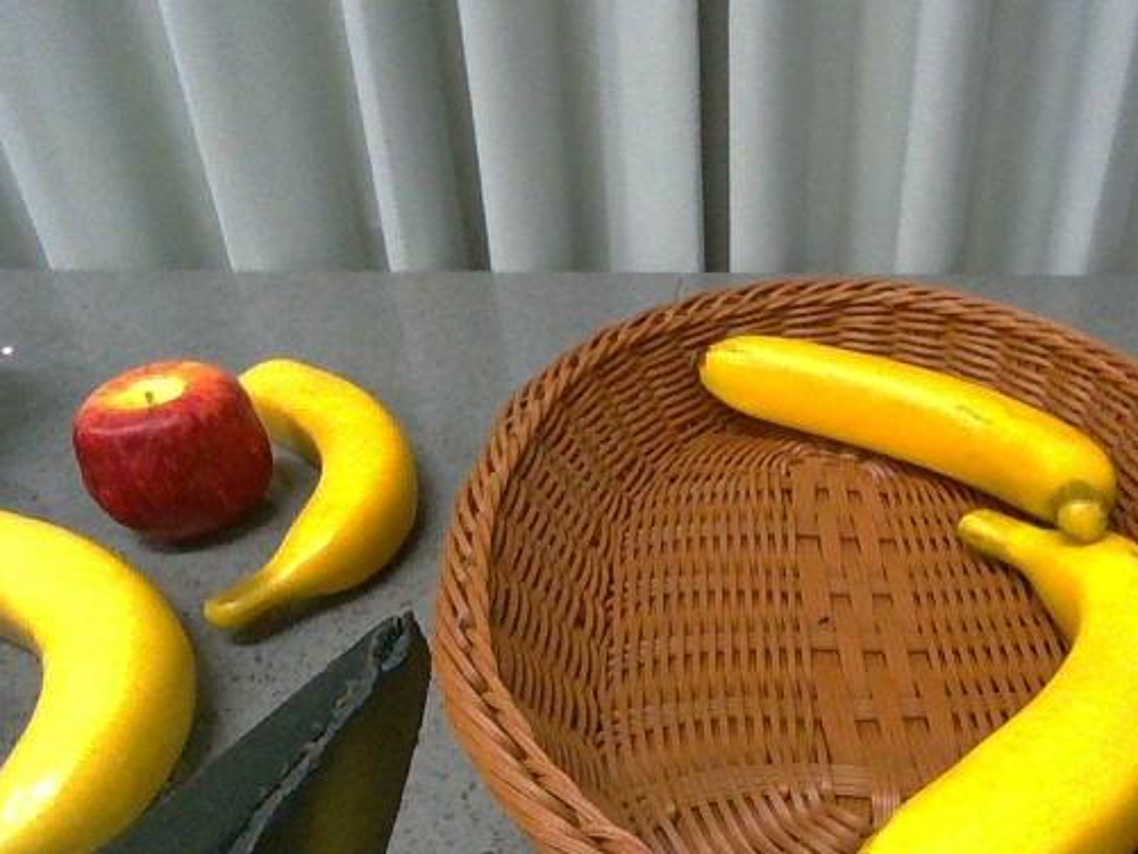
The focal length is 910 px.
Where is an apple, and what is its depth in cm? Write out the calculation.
Pixel: (173, 450)
Opposite edges: (131, 371), (210, 529)
Size in the image = √((210 - 131)² + (529 - 371)²) = 177 px
Physical size ≈ 7.2 cm
Depth = focal length · physical size / size in the image = 910 · 7.2 / 177 = 37.0 cm
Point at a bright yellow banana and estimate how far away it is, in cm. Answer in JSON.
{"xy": [350, 530], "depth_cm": 34.1}
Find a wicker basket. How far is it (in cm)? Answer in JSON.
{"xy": [723, 634], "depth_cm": 31.4}
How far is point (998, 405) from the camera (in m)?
0.360
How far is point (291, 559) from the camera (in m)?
0.329
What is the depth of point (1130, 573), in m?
0.282
